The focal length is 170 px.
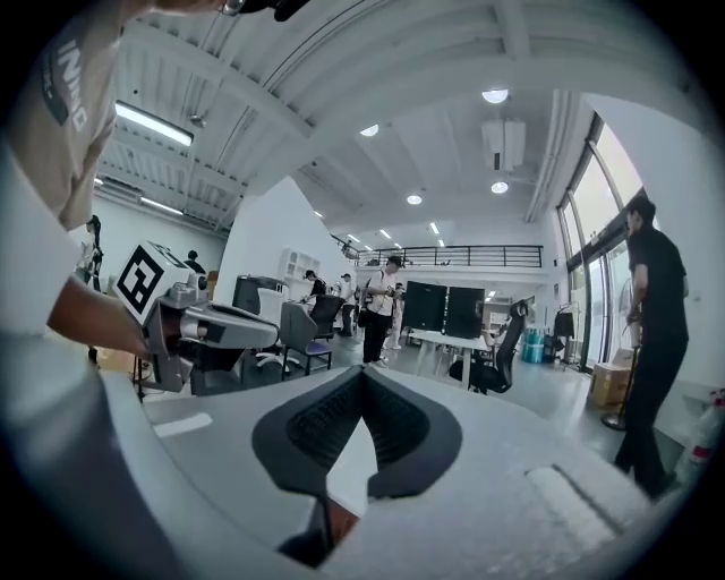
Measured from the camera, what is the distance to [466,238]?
223.48 inches

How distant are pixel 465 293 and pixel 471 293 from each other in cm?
6.3

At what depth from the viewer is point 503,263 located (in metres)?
4.846

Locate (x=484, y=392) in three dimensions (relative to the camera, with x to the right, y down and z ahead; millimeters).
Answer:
(1083, 968, 1189)

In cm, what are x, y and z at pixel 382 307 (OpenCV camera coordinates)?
(25.7, 31.0, 226.4)

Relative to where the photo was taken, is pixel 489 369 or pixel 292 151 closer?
pixel 489 369

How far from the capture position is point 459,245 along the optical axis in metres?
5.843

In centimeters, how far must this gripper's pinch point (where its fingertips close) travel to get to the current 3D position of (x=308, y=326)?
134.0

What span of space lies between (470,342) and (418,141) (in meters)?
5.356

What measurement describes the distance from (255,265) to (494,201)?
7471 mm

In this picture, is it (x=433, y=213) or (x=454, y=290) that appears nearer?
(x=454, y=290)

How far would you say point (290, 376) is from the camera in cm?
159.5

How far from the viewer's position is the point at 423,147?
4093 millimetres

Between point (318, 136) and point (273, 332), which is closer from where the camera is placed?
point (273, 332)

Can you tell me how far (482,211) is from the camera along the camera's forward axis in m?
5.168

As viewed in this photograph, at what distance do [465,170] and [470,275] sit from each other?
3.475m

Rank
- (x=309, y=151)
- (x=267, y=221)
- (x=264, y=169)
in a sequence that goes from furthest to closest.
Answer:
(x=267, y=221), (x=264, y=169), (x=309, y=151)

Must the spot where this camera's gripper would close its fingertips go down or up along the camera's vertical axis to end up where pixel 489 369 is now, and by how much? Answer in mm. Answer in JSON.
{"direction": "down", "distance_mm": 717}

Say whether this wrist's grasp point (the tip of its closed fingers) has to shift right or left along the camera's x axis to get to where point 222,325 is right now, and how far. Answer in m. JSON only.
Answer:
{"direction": "left", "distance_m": 0.128}

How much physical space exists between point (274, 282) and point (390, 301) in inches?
64.53

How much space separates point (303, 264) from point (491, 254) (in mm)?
5970

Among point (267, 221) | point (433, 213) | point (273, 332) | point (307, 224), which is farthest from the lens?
point (433, 213)

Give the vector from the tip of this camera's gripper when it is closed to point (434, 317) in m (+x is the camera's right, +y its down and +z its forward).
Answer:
(0.688, 0.266, 1.442)

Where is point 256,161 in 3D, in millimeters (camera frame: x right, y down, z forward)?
(-1501, -1736, 1867)

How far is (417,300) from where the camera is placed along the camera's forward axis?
158.6cm

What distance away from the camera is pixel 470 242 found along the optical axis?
557.3 centimetres

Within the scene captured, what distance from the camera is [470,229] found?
5.560 metres
